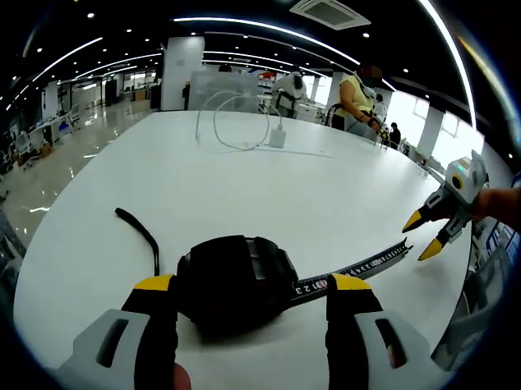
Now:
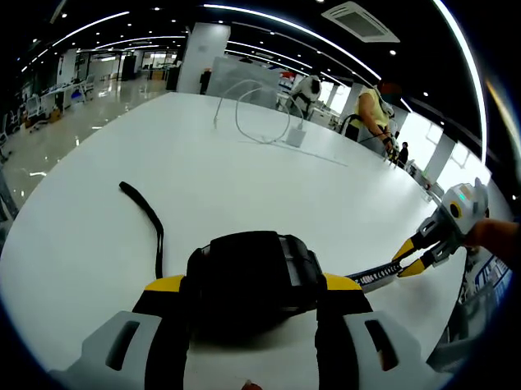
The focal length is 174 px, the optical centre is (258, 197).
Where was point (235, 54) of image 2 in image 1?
[213, 63]
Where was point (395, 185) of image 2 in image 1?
[389, 167]
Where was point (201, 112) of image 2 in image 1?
[184, 128]
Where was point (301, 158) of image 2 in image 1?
[286, 158]
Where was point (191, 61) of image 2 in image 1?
[171, 76]
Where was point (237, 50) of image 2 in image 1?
[214, 59]
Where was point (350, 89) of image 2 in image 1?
[331, 78]
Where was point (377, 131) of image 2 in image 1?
[362, 117]
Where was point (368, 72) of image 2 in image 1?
[346, 59]
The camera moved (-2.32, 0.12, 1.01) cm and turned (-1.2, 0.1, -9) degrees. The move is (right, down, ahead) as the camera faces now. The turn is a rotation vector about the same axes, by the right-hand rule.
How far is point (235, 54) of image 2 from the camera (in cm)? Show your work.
Match in image 1: (213, 63)
Lens distortion: too large to triangulate
Estimated depth ≈ 479.4 cm
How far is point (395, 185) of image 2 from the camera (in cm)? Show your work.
Match in image 1: (389, 167)
Lens distortion: too large to triangulate
Estimated depth ≈ 66.0 cm
